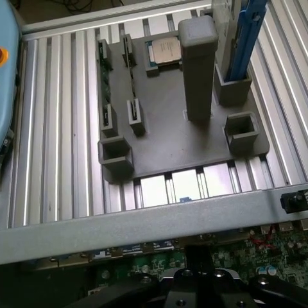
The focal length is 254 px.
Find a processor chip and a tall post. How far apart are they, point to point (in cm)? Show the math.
Processor chip: pixel (165, 51), depth ~ 35.7 cm
Tall post: pixel (198, 64), depth ~ 22.8 cm
Offset in the image plane ~ 7.5 cm
Depth offset = 35.7 - 22.8 = 12.9 cm
Distance = sqrt(offset in the image plane**2 + depth offset**2) = sqrt(7.5**2 + 12.9**2) = 14.9 cm
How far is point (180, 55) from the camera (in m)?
0.35
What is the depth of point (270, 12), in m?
0.40
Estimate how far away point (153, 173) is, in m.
0.31
